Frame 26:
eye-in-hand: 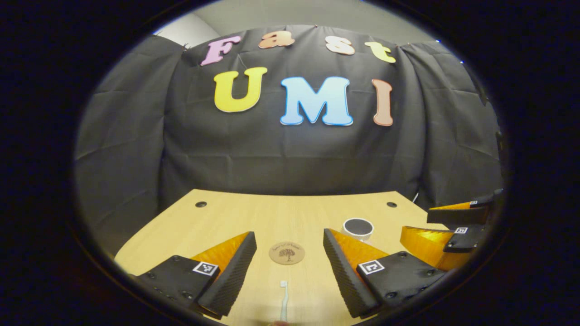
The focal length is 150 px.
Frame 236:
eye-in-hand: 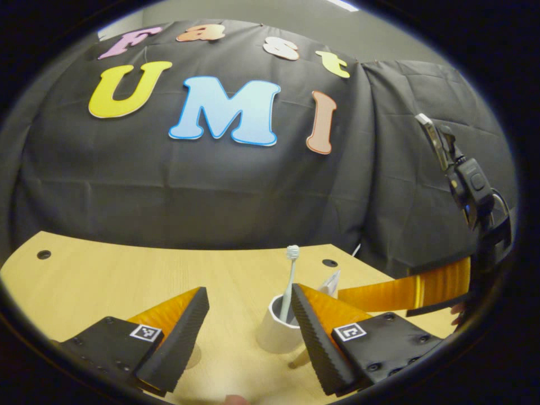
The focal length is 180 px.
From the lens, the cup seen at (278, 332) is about 19.2 centimetres away.
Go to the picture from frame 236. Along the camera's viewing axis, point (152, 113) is 51.4 centimetres out.
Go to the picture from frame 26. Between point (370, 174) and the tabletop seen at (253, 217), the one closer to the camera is the tabletop seen at (253, 217).
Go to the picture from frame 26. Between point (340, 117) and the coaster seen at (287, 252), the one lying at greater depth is point (340, 117).
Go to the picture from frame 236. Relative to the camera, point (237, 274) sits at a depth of 46.7 centimetres.
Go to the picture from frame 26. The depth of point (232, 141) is 83.8 centimetres.
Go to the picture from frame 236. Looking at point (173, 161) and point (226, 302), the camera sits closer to point (226, 302).
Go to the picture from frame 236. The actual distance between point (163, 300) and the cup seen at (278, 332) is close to 26.1 centimetres.
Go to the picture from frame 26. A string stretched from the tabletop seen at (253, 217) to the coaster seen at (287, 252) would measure 24.1 centimetres.
